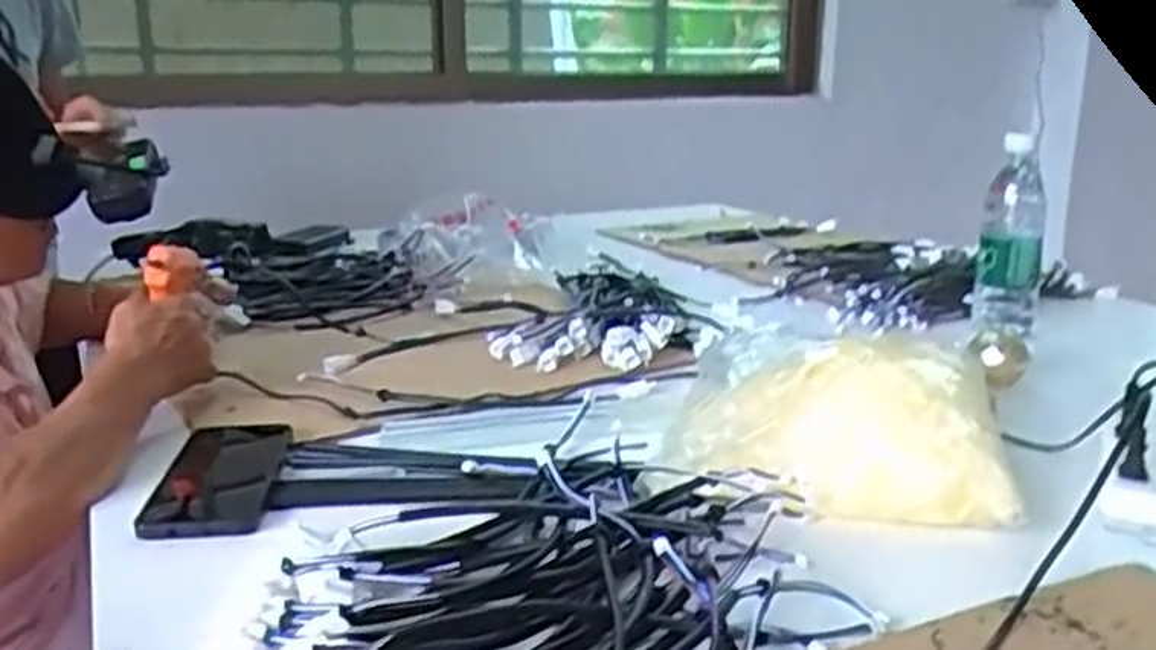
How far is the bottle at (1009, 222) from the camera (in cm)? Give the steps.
Opposite edges: (1021, 133), (1001, 329)
Real size ≈ 22.2 cm
Size in pixels = √((1021 − 1001)² + (329 − 133)²) = 197 px
Focal length ≈ 980 px
Depth = focal length × real size / size in pixels = 980 × 22.2 / 197 = 110.4 cm
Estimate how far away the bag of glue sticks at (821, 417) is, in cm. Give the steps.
Opposite edges: (664, 449), (1013, 472)
Real size ≈ 25.7 cm
Size in pixels = √((1013 − 664)² + (472 − 449)²) = 350 px
Depth = focal length × real size / size in pixels = 980 × 25.7 / 350 = 72.0 cm
